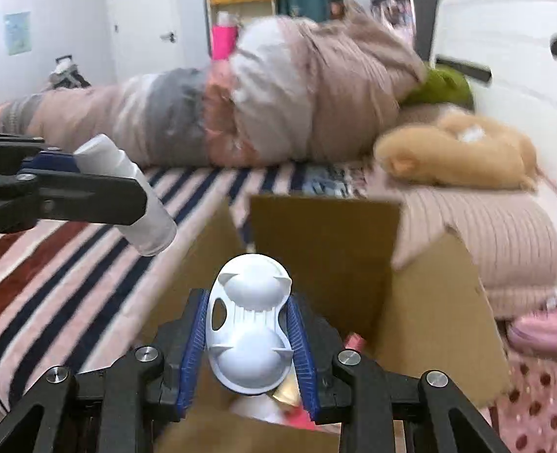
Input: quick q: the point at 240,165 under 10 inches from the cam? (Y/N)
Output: N
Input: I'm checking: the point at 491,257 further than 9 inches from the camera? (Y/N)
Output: Y
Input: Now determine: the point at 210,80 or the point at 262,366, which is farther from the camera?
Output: The point at 210,80
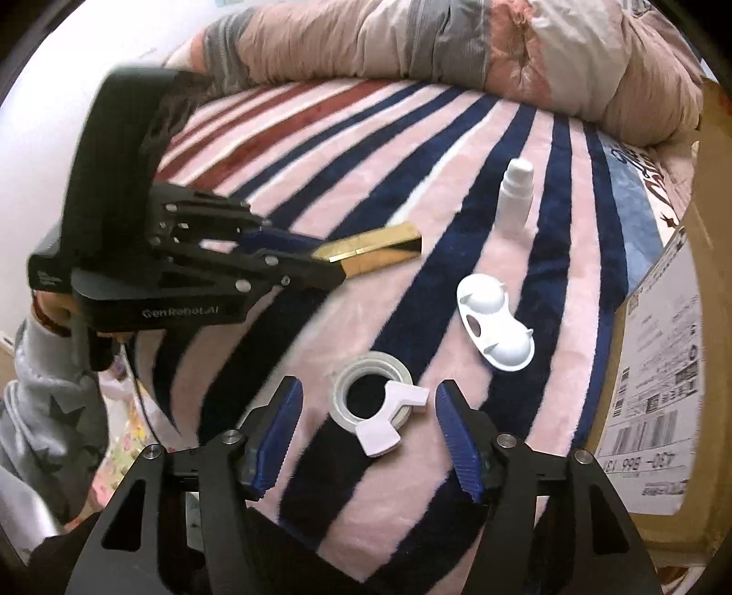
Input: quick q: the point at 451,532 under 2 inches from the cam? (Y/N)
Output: N
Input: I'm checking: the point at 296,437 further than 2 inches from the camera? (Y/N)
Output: Y
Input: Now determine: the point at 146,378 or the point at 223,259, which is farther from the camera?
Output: The point at 146,378
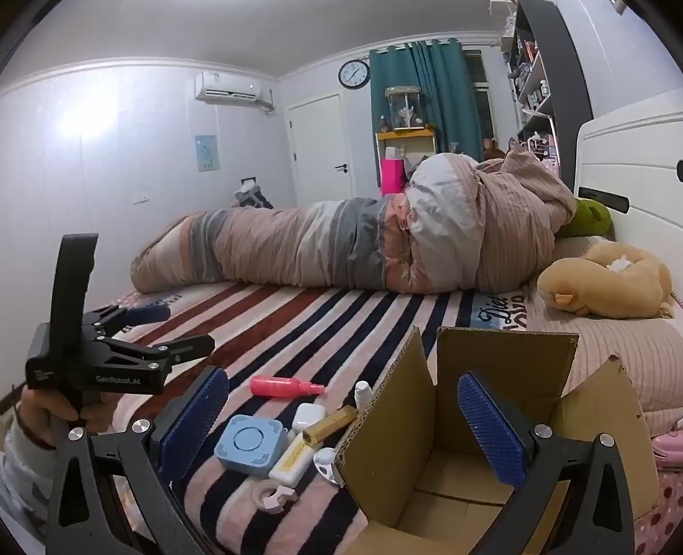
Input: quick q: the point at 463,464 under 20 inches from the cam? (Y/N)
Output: Y
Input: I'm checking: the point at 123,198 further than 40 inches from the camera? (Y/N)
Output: Y
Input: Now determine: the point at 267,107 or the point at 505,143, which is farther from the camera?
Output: The point at 267,107
